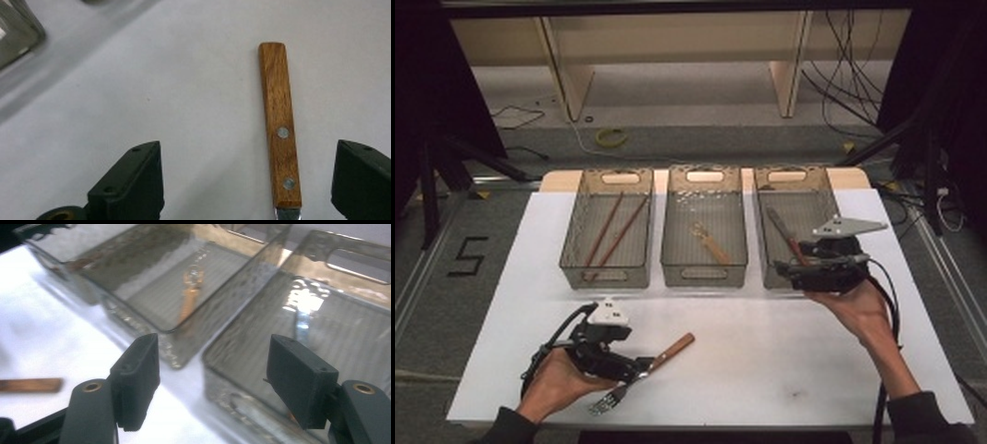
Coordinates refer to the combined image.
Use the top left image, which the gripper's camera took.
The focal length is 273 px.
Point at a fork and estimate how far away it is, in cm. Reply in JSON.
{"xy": [282, 171], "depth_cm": 13.2}
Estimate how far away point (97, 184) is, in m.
0.069
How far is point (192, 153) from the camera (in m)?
0.142
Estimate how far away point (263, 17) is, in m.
0.182
